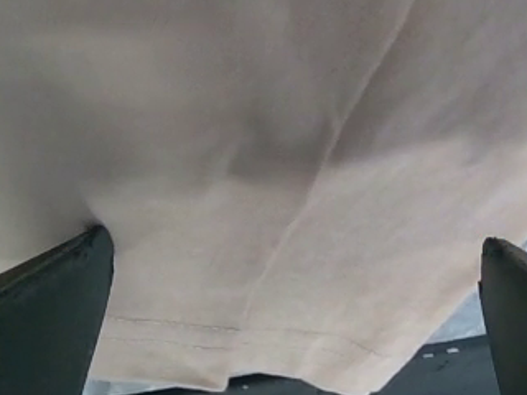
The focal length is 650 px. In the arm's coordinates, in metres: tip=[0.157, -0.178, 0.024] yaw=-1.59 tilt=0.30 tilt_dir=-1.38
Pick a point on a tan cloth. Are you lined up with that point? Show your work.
Tan cloth: pixel (315, 32)
Where the gripper would land: (274, 190)
Offset right in the image ~ 0.011 m
Offset up in the image ~ 0.046 m
Image right, in the arm's axes = (cos(yaw), sin(yaw)) = (cos(-1.59), sin(-1.59)) = (-0.019, -1.000)
Image up, in the arm's axes = (-sin(yaw), cos(yaw)) = (1.000, -0.019)
Move = offset right * image right + offset up * image up = 0.011 * (-0.019, -1.000) + 0.046 * (1.000, -0.019) = (0.046, -0.012) m
Target = tip + move = (0.157, -0.178) + (0.046, -0.012) = (0.203, -0.190) m
Distance to move = sqrt(0.046**2 + (-0.012)**2) = 0.048 m
Lined up (within 0.02 m)? 0.048 >= 0.02, so no
